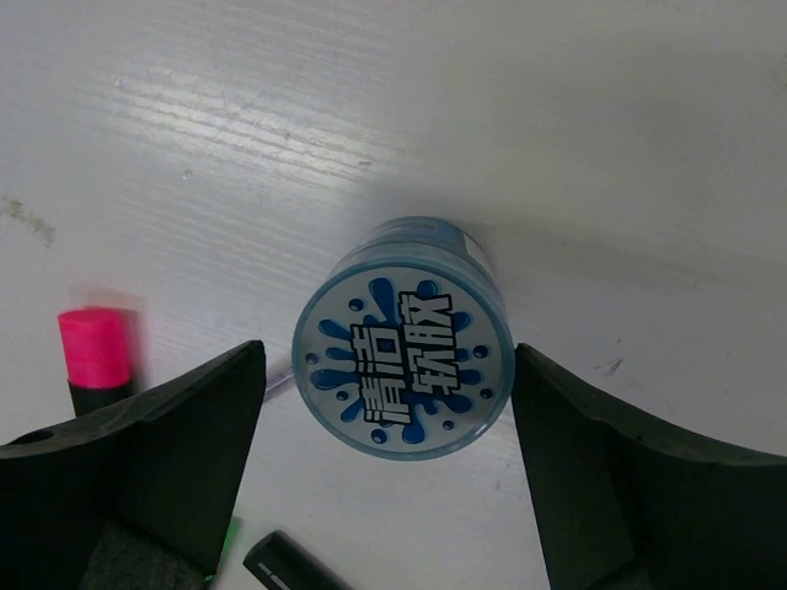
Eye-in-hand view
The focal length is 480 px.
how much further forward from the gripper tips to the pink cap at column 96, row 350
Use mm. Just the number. 32
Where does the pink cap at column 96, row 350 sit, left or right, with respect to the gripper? left
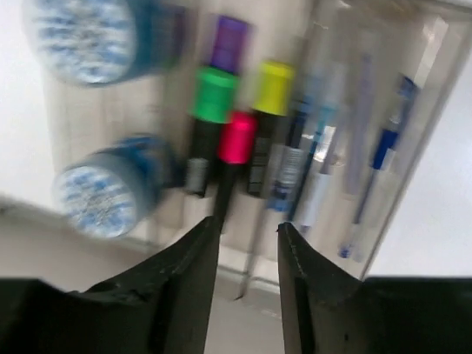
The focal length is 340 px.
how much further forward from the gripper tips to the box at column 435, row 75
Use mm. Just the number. 118
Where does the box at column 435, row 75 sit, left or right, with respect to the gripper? right
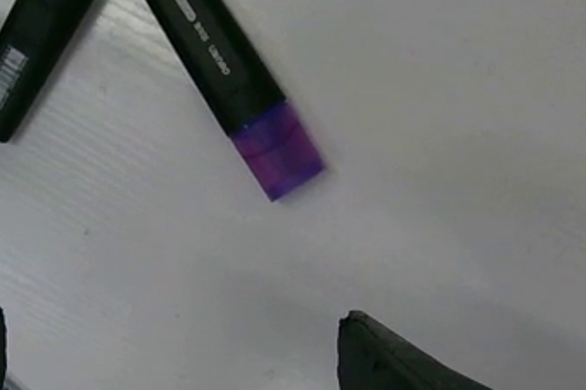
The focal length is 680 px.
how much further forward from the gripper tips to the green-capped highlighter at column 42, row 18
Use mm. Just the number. 158
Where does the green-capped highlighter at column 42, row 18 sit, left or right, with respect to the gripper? left
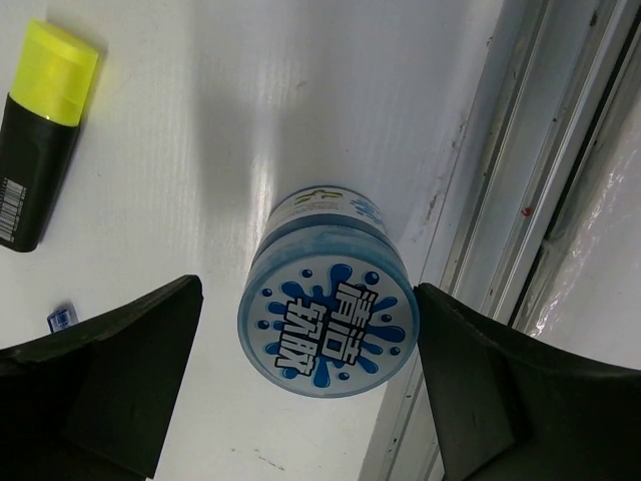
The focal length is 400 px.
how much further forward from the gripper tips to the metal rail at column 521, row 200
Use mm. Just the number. 62
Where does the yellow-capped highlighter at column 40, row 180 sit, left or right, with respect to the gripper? left
